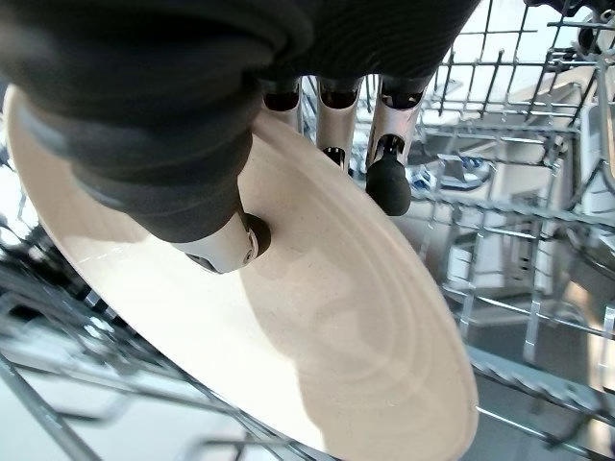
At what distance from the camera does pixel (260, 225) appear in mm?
123 millimeters
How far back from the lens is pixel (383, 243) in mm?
72 millimeters
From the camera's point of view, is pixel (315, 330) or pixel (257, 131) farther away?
pixel (315, 330)
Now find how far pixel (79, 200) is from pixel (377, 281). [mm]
147 millimeters
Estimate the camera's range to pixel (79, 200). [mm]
148 millimeters
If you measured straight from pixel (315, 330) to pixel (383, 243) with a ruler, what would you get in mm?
87 millimeters
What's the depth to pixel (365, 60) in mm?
72 millimeters
